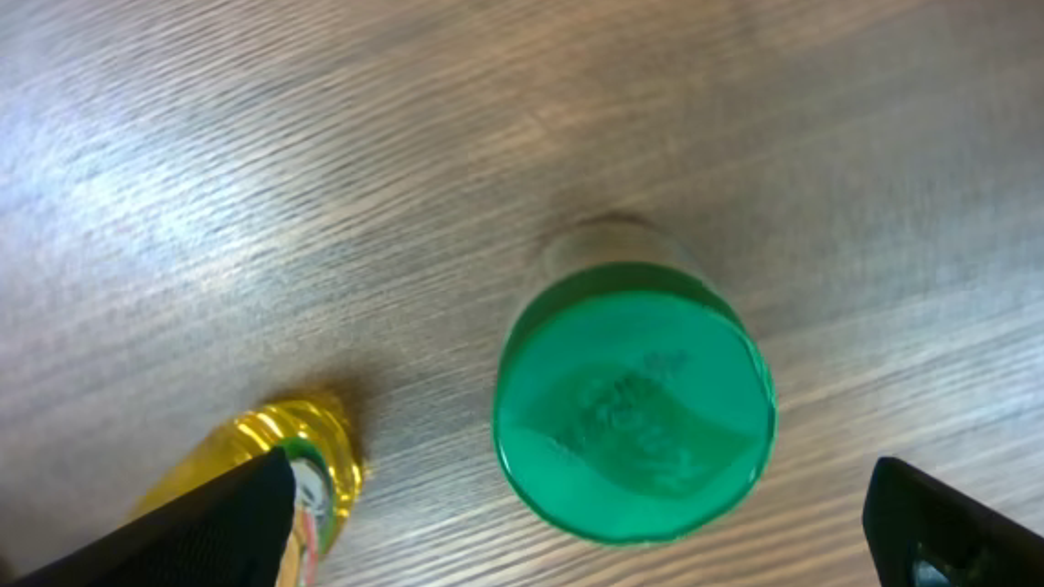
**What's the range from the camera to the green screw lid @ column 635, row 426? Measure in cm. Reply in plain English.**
Depth: 13.6 cm.

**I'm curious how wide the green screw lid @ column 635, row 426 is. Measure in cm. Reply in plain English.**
That'd be about 6.3 cm.

